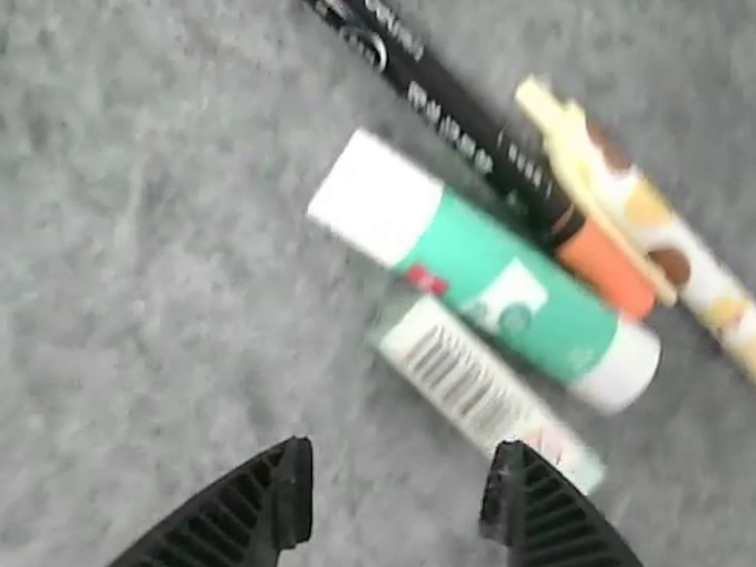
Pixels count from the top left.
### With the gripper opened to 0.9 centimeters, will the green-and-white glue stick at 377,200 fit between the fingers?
No.

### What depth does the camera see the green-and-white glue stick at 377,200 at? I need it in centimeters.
13.8 centimeters.

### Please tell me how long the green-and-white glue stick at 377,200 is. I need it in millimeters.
85 millimeters.

